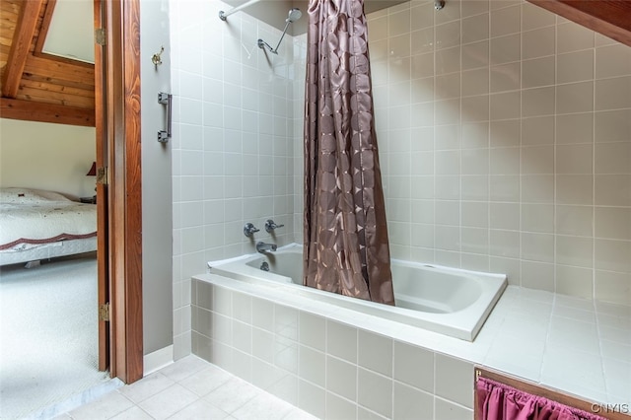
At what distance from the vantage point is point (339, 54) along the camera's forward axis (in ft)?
5.44

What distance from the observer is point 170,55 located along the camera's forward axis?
5.86 ft

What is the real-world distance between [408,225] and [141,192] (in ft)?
5.02

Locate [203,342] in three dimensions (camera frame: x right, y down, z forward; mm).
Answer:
(-620, 735, 1853)

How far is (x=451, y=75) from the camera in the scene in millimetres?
1894

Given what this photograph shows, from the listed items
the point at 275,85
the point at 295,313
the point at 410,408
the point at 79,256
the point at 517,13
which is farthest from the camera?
the point at 79,256

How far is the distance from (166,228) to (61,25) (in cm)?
317

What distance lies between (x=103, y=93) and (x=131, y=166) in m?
0.46

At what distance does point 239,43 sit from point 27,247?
316 centimetres

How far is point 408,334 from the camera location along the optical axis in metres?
1.20

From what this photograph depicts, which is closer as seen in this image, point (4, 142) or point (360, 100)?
point (360, 100)

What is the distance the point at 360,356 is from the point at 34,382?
1627 mm

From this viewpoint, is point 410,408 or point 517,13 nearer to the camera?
point 410,408

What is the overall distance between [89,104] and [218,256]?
14.0 ft

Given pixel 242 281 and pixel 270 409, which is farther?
pixel 242 281

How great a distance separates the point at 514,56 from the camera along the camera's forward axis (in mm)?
1717

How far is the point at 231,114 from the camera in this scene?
2121 millimetres

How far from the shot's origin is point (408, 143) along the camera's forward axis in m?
2.07

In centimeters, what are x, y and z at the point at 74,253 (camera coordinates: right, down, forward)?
(-282, 51, 391)

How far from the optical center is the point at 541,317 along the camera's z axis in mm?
1358

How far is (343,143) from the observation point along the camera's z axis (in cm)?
164

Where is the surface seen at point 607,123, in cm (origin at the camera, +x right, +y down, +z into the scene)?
(133, -39, 152)

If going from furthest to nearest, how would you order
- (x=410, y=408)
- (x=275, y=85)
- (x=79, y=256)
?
(x=79, y=256)
(x=275, y=85)
(x=410, y=408)
